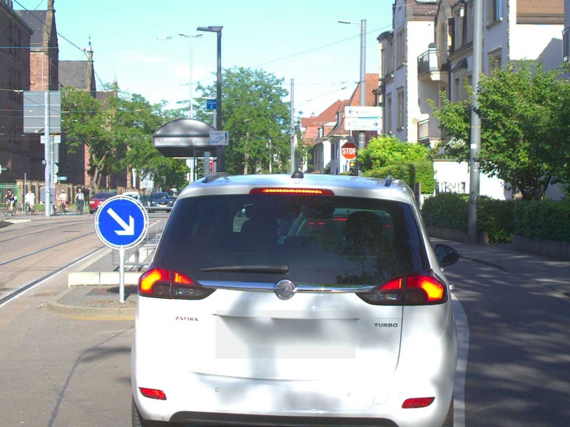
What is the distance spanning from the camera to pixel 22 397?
904cm

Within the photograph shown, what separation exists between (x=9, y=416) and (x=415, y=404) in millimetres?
3374

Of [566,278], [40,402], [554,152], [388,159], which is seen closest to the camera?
[40,402]

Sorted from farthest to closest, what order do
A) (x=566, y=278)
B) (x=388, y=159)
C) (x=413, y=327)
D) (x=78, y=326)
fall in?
(x=388, y=159), (x=566, y=278), (x=78, y=326), (x=413, y=327)

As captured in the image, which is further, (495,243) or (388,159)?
(388,159)

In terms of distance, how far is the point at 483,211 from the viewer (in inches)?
1363

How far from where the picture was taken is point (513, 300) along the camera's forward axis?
1807 centimetres

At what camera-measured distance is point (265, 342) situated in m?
6.25

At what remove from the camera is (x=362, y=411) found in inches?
242

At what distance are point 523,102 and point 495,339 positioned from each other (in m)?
21.9

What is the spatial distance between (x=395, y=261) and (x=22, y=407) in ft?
11.7

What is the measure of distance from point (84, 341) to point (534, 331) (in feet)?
17.1

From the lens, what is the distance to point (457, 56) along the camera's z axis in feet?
211

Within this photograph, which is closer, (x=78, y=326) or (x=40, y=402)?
(x=40, y=402)

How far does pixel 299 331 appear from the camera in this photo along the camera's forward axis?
6271mm

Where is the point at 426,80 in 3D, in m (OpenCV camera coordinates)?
(7.74, -7.23, 66.83)

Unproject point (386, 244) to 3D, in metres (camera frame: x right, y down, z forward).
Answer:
(0.52, 0.16, 6.26)

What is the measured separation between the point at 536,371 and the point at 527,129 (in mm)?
23102

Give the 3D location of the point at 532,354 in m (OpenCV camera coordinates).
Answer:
(2.44, 1.39, 12.07)

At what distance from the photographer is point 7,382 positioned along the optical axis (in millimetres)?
9821

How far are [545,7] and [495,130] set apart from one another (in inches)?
650

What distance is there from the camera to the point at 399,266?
6.25m

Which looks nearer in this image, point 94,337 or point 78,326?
point 94,337
